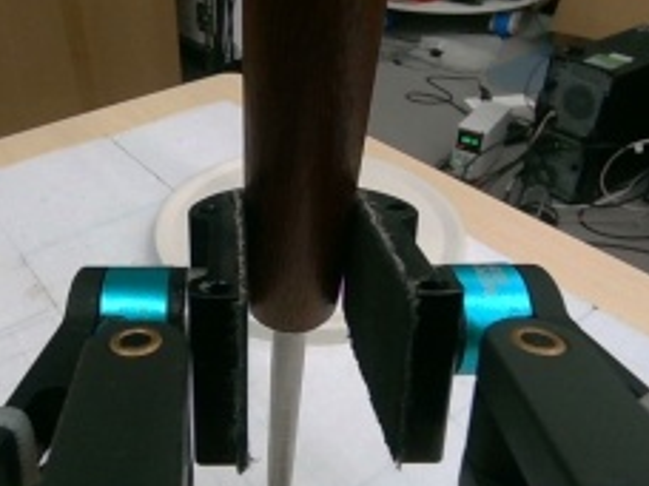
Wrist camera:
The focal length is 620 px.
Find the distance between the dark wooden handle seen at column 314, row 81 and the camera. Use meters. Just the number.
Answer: 0.08
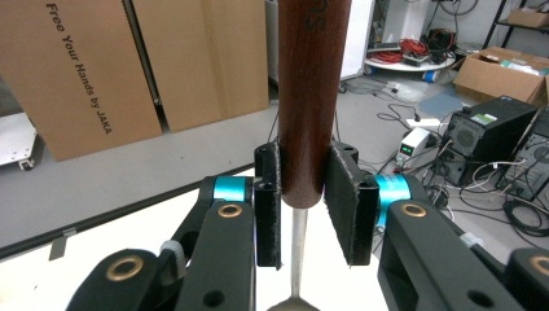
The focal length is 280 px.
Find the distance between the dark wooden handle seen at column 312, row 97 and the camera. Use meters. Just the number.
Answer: 0.08
